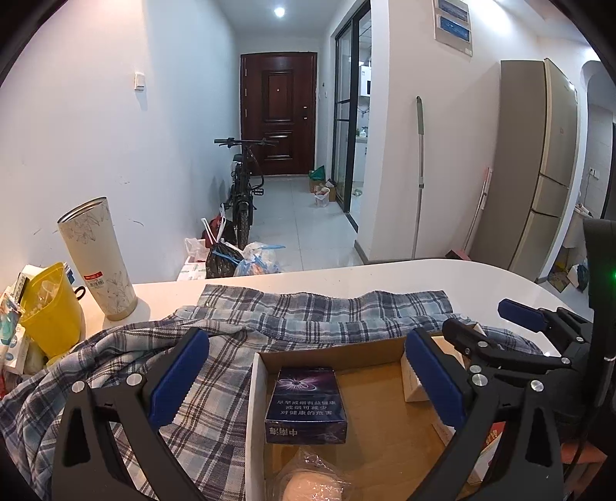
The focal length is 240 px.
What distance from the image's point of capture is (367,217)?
5.131 feet

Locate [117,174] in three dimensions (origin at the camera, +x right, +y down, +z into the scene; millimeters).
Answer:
(-757, -341, 669)

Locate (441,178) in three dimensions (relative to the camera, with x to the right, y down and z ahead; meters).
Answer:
(0.863, -0.524, 1.284)

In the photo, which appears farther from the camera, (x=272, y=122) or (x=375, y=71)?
(x=272, y=122)

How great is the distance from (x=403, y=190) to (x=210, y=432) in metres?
1.452

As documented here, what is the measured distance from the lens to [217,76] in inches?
68.66

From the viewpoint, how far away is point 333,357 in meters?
0.208

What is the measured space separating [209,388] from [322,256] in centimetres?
161.7

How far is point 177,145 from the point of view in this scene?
3.991 feet

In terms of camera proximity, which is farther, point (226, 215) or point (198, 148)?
point (226, 215)

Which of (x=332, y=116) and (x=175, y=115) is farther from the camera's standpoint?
(x=332, y=116)

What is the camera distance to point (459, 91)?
3.164 feet

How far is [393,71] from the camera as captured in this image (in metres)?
0.927

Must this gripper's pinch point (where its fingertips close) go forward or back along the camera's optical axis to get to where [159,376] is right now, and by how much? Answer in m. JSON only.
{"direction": "back", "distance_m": 0.064}

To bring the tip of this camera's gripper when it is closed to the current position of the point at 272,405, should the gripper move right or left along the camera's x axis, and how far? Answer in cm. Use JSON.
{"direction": "left", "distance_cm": 2.3}

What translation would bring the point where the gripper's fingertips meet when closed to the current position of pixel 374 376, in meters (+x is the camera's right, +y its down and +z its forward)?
(0.067, 0.082, 0.081)

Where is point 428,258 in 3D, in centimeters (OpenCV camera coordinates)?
(89.9, -1.6, 159.9)

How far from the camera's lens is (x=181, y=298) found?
31.0 centimetres

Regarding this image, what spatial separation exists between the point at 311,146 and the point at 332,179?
1082 mm

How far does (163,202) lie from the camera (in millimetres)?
1106

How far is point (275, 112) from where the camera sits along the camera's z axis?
3.195 metres

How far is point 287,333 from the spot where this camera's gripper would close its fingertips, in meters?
0.146

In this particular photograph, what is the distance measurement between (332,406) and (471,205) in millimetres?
1812

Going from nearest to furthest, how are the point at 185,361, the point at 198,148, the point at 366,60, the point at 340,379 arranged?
1. the point at 185,361
2. the point at 340,379
3. the point at 198,148
4. the point at 366,60

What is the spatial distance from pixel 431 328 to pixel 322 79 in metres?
3.599

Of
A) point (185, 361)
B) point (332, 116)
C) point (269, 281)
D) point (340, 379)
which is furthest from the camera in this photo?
point (332, 116)

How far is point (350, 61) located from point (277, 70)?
5.955 ft
